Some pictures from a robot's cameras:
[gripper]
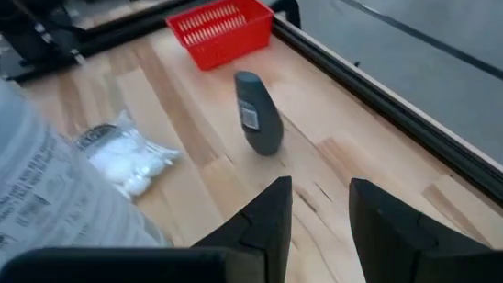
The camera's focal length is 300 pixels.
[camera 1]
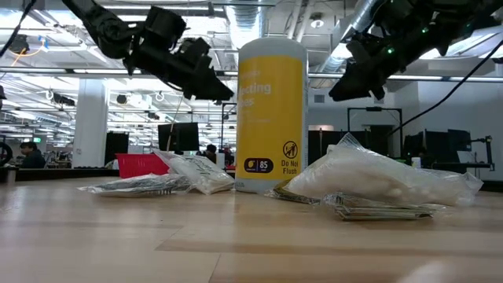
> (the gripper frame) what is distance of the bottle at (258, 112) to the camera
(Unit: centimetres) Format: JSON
{"answer_cm": 30.0}
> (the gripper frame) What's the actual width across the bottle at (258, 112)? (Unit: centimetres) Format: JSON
{"answer_cm": 3.9}
